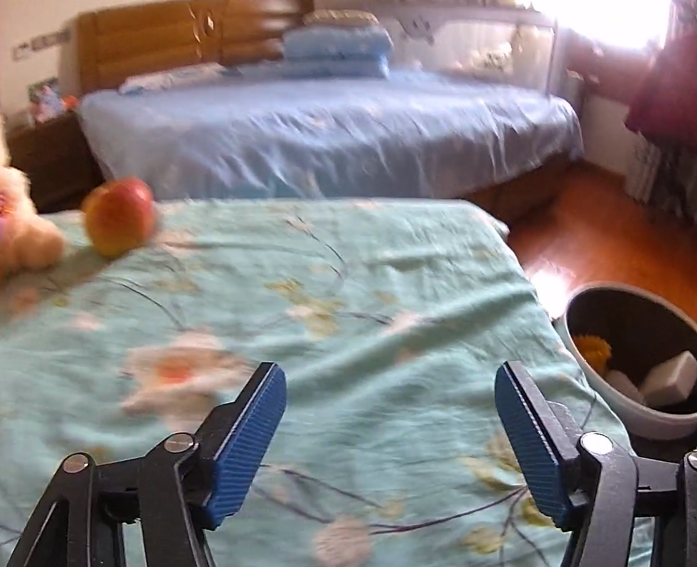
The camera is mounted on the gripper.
which farther point (95, 118) vs point (350, 530)	point (95, 118)
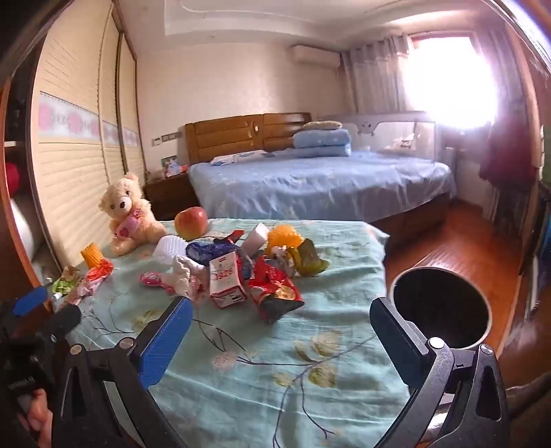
which farther point (370, 126) vs point (395, 203)	point (370, 126)
